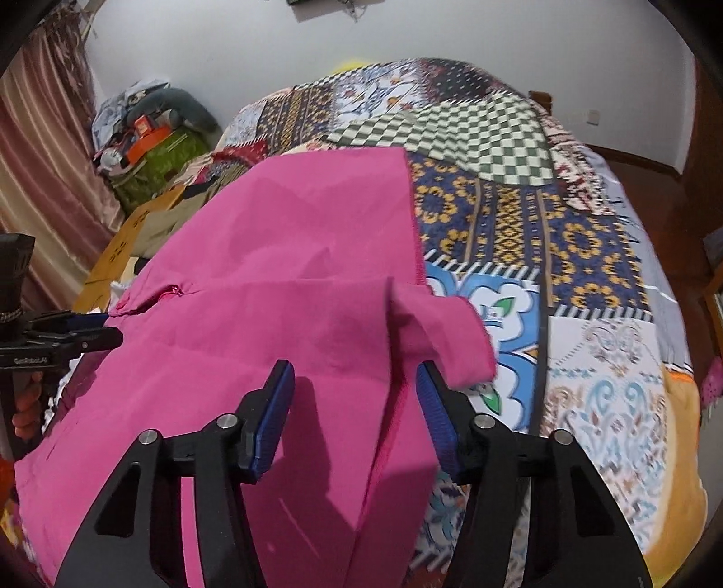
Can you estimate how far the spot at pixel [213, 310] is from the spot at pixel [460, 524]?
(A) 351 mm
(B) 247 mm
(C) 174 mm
C
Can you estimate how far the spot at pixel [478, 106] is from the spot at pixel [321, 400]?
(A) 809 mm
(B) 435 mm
B
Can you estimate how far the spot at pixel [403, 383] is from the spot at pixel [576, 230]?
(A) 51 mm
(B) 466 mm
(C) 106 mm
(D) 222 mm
D
